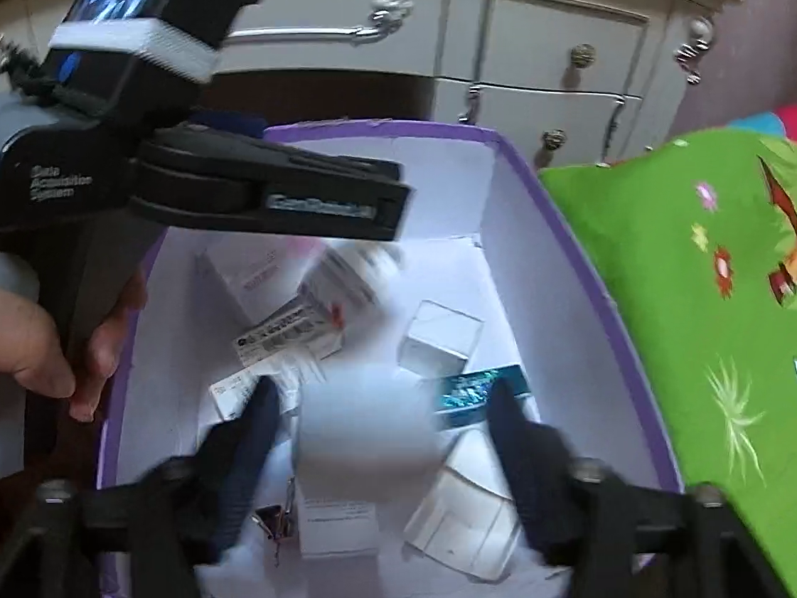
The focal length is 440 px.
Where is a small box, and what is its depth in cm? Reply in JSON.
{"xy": [442, 338], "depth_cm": 26.9}
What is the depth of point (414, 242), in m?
0.393
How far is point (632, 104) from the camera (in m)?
0.457
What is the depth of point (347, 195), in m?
0.127
